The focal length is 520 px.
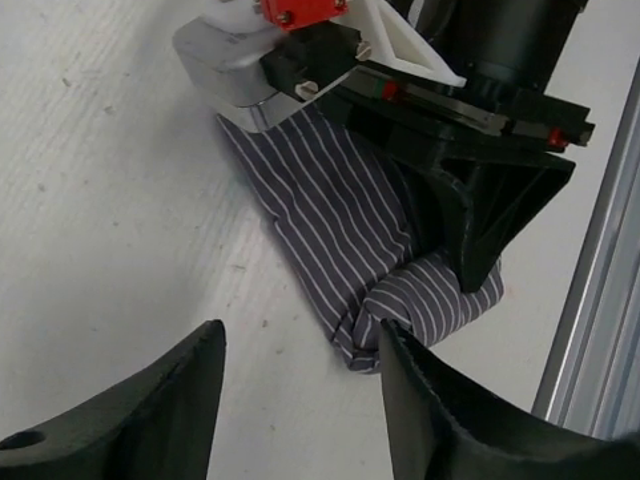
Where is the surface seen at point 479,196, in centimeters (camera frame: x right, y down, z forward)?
(6.8, -1.9, 22.0)

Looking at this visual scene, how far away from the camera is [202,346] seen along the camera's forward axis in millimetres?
118

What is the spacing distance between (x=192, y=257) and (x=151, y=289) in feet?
0.072

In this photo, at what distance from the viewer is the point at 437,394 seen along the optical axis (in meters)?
0.090

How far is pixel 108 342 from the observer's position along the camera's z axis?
0.707 ft

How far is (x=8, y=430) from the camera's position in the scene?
0.200 m

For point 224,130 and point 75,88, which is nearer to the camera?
point 75,88

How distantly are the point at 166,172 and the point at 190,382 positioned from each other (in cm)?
14.1

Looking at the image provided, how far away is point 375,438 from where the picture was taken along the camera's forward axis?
26.8 cm

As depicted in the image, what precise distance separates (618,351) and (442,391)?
1.045ft

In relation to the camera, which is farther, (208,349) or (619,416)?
(619,416)

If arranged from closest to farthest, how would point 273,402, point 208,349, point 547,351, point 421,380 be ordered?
point 421,380
point 208,349
point 273,402
point 547,351

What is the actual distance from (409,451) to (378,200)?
0.550 ft

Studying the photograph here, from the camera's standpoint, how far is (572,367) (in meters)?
0.331

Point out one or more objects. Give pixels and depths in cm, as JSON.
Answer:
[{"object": "underwear", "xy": [330, 217], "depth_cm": 25.0}]

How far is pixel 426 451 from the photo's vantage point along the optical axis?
8.2cm

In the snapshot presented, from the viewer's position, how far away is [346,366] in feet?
0.825

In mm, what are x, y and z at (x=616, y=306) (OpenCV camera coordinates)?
(204, 46, 349)
